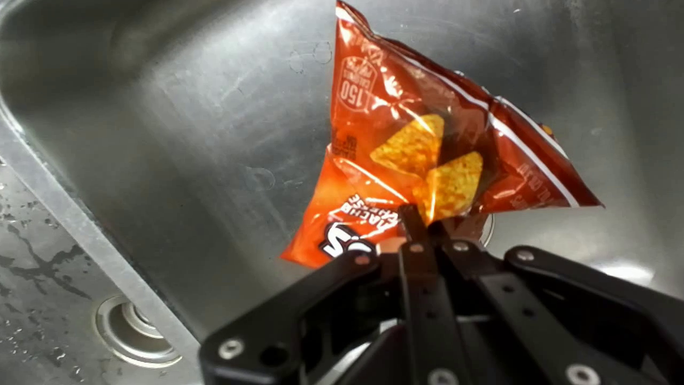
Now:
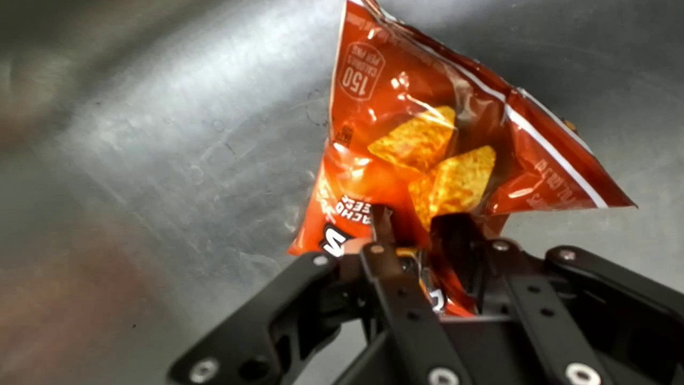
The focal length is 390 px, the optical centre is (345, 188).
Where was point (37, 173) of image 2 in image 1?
[122, 104]
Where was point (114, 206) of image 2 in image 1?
[164, 132]
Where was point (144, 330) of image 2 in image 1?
[187, 211]
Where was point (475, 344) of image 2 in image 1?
on the gripper
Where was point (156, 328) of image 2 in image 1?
[194, 212]
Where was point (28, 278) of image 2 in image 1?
[124, 163]
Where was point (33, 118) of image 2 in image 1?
[119, 70]
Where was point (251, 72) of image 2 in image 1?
[255, 40]
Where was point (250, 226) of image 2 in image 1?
[254, 146]
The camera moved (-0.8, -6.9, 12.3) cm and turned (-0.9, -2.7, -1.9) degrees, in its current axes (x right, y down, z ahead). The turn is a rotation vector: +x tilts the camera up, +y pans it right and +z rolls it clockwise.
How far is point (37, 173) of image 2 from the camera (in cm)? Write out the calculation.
In image 1: (122, 104)
Lens distortion: small
Without the rotation = (122, 104) rotated by (0.9, 2.7, 1.9) degrees = (148, 93)
Shift in x = 148 - 37 = 111 px
Pixels from centre = 148 - 345 = -197 px
Depth = (focal length × move right - pixels from centre × move ahead) / shift = (390 × (-0.8) - (-197) × 12.3) / 111 = (-312 - (-2423.1)) / 111 = 2111.1 / 111 = 19.0 cm
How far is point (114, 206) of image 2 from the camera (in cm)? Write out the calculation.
In image 1: (164, 132)
Lens distortion: small
Without the rotation = (164, 132) rotated by (0.9, 2.7, 1.9) degrees = (187, 121)
Shift in y = 121 - 206 = -85 px
Pixels from centre = 121 - 188 = -67 px
Depth = (focal length × move down - pixels from centre × move ahead) / shift = (390 × (-6.9) - (-67) × 12.3) / (-85) = (-2691 - (-824.1)) / (-85) = -1866.9 / (-85) = 22.0 cm
